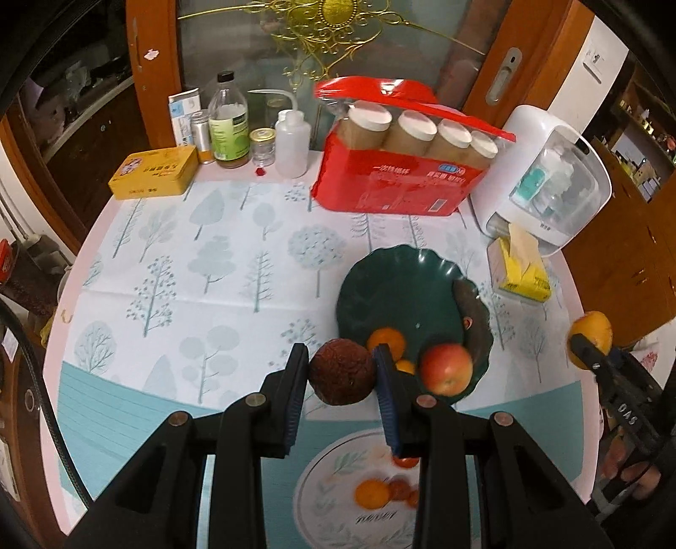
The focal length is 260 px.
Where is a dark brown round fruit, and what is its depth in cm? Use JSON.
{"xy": [341, 376], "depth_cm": 10.6}
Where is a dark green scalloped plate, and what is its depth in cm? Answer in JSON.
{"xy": [402, 286], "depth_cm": 38.0}
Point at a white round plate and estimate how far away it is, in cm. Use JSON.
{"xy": [355, 456], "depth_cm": 26.6}
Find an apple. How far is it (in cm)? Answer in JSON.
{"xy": [444, 368], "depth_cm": 27.5}
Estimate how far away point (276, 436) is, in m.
0.067
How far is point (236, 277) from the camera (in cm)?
35.0
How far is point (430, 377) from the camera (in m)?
0.285
